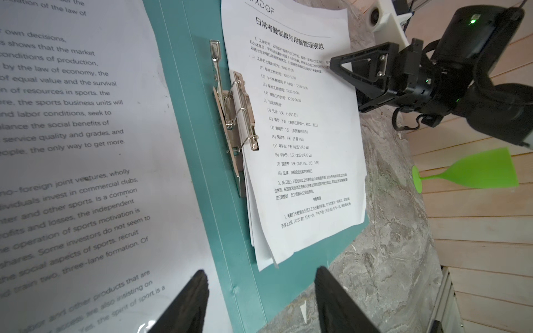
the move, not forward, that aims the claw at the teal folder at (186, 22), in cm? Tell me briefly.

6.6 cm left and 12.5 cm up, then it's aligned.

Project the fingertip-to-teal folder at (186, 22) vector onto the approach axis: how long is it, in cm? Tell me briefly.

About 14.8 cm along the axis.

